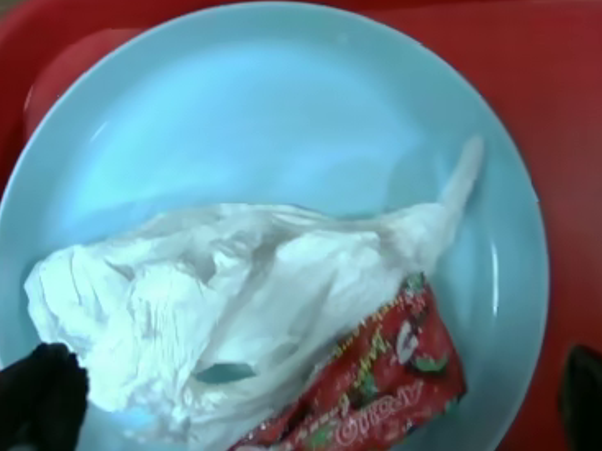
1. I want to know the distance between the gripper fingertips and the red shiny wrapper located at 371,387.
7.5 cm.
